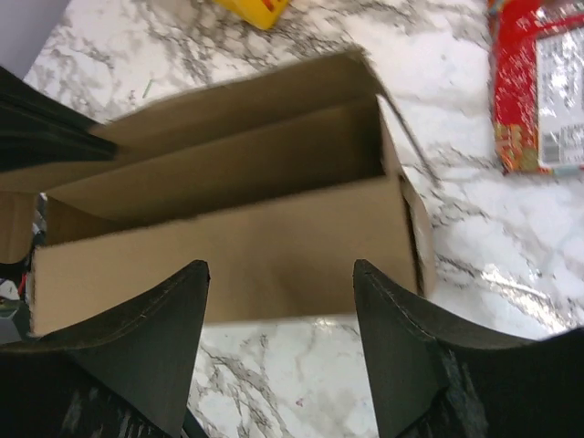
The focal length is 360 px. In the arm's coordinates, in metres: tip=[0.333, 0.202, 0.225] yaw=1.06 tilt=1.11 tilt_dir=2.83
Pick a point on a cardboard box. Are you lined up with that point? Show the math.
Cardboard box: pixel (266, 177)
Going straight down, the gripper lands at: (302, 271)
Offset right in the picture ≈ -0.040 m
Offset up in the picture ≈ 0.066 m
Picture right, in the arm's axes = (cos(yaw), sin(yaw)) = (cos(1.06), sin(1.06)) = (0.489, 0.872)
Picture up, in the arm's axes = (-sin(yaw), cos(yaw)) = (-0.872, 0.489)
Move = offset right × picture right + offset up × picture up = -0.040 × (0.489, 0.872) + 0.066 × (-0.872, 0.489) = (-0.077, -0.003) m
Goal = tip + move = (0.333, 0.202) + (-0.077, -0.003) = (0.256, 0.199) m
Length of the move = √((-0.077)² + (-0.003)²) = 0.077 m
Lined up (within 0.02 m)? 0.077 ≥ 0.02, so no
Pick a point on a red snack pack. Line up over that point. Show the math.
Red snack pack: pixel (538, 36)
Going straight down, the gripper lands at: (302, 271)
Offset right in the picture ≈ 0.150 m
Offset up in the picture ≈ 0.186 m
Picture right, in the arm's axes = (cos(yaw), sin(yaw)) = (cos(1.06), sin(1.06)) = (0.489, 0.872)
Picture up, in the arm's axes = (-sin(yaw), cos(yaw)) = (-0.872, 0.489)
Move = offset right × picture right + offset up × picture up = 0.150 × (0.489, 0.872) + 0.186 × (-0.872, 0.489) = (-0.089, 0.222) m
Goal = tip + move = (0.333, 0.202) + (-0.089, 0.222) = (0.244, 0.424) m
Length of the move = √((-0.089)² + 0.222²) = 0.239 m
Lined up before the move (within 0.02 m)? 0.239 ≥ 0.02, so no
